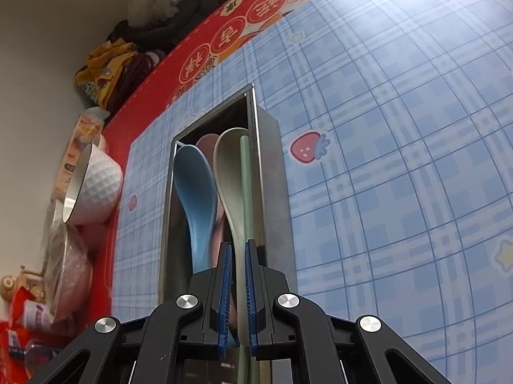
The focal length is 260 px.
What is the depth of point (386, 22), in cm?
15.2
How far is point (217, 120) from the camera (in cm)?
19.8
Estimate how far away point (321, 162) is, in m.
0.163
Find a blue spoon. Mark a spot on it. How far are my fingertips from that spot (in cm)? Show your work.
Where the fingertips would meet: pixel (238, 261), depth ≈ 12.9 cm
Blue spoon: pixel (193, 174), depth ≈ 18.3 cm
Forward = object depth - fingertip depth = 18.3 - 12.9 = 5.4 cm
Right of the fingertips ≈ -3.2 cm
Down from the fingertips ≈ -4.7 cm
Total distance = sqrt(forward^2 + right^2 + down^2) = sqrt(5.4^2 + (-3.2)^2 + (-4.7)^2) = 7.8 cm
